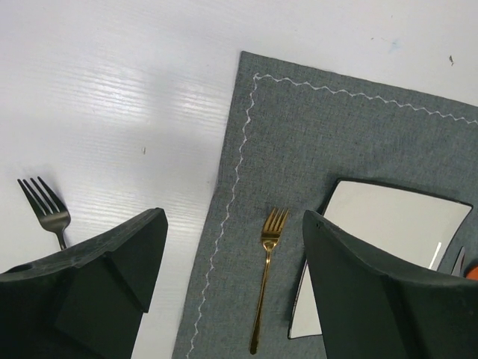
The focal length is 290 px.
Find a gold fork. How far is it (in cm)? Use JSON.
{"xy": [272, 227], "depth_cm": 34.1}
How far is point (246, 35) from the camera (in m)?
0.28
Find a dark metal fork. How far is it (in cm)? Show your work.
Position in the image: (52, 213)
Opposite edges: (37, 216), (62, 203)
Span in the image = √((62 - 37)² + (216 - 203)²) = 28 px
True span ≈ 2.5 cm
Distance from the camera = focal length × true span / span in the image = 290 × 2.5 / 28 = 25.9 cm
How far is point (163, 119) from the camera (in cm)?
28.3
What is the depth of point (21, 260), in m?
0.28
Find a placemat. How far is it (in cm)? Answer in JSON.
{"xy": [308, 127], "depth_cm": 32.3}
